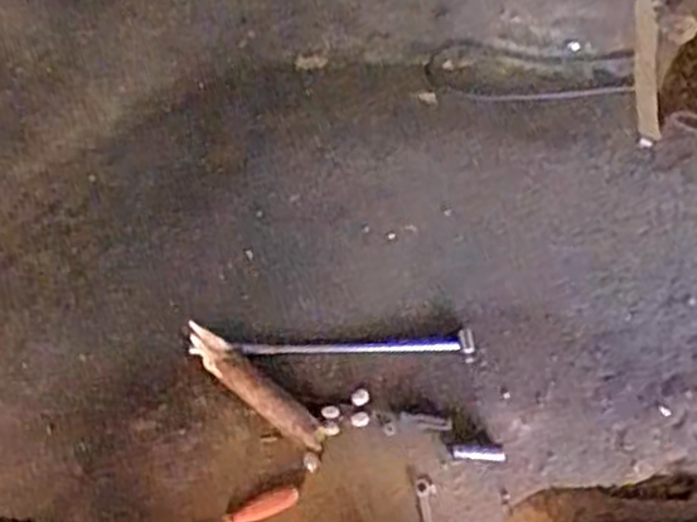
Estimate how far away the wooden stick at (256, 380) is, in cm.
147.2
